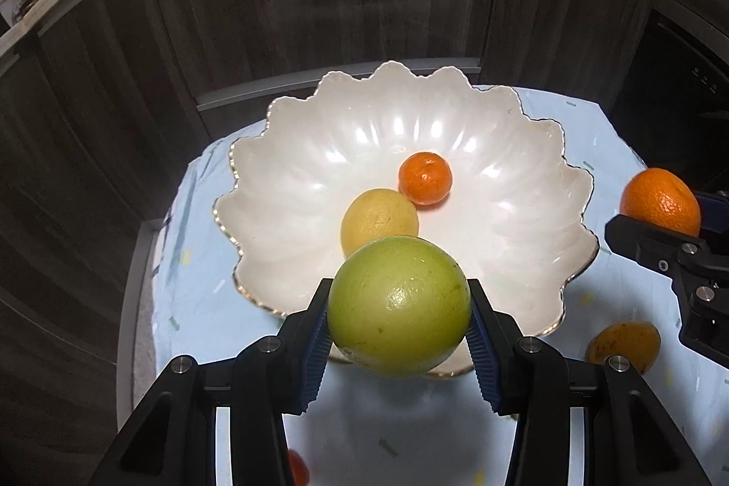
**Question:** Could you tell me the width of the orange @ (426, 177)? (Unit: centimetres) A rough figure will do.
**Answer:** Close to 4 cm.

**Question:** Please report the distance between the lens and the lemon @ (378, 213). (Unit: centimetres) A rough figure will do.
**Answer:** Estimated at 20 cm.

**Question:** how far away is the orange @ (426, 177) from the camera in this shot
(Unit: centimetres) A rough figure will do.
**Answer:** Roughly 25 cm.

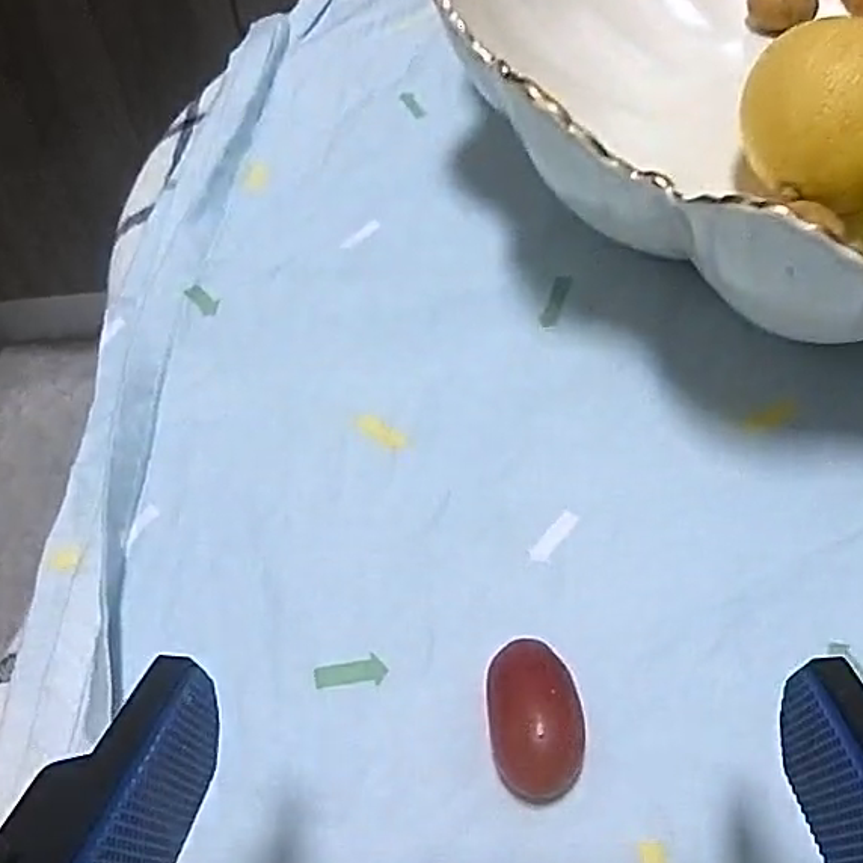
**Question:** Please report the distance between the lens and the white scalloped bowl. (Unit: centimetres) A rough figure will do.
**Answer:** Estimated at 30 cm.

**Question:** how far away is the red grape @ (536, 711) from the camera in this shot
(Unit: centimetres) A rough figure will do.
**Answer:** Roughly 16 cm.

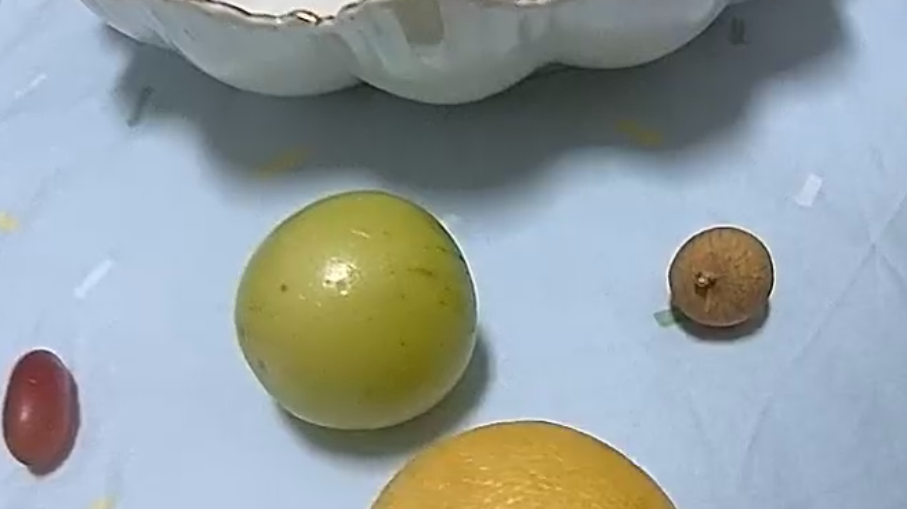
**Question:** Please report the distance between the lens and the green apple. (Unit: centimetres) A rough figure will do.
**Answer:** Estimated at 15 cm.

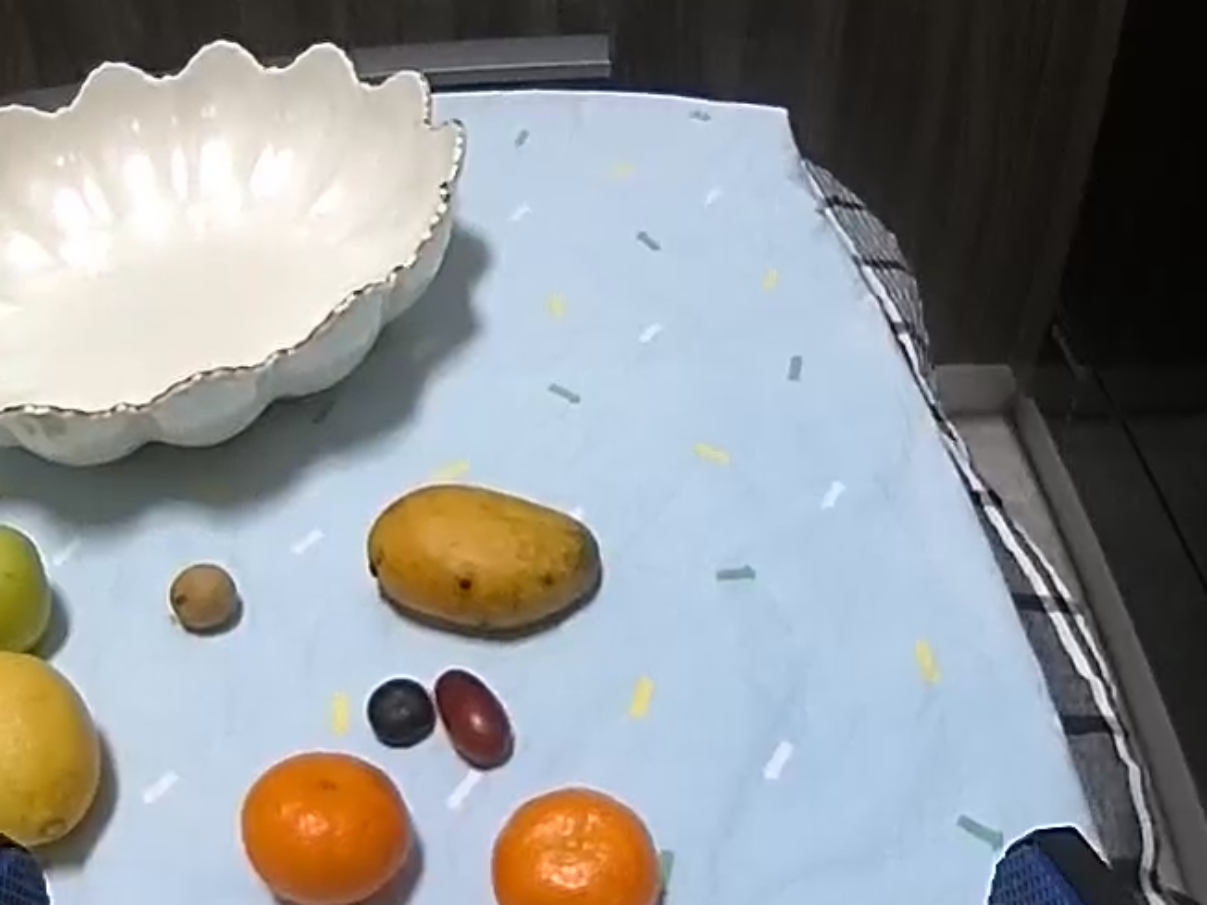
**Question:** Please report the distance between the lens and the lemon @ (12, 746). (Unit: centimetres) A rough figure will do.
**Answer:** Estimated at 30 cm.

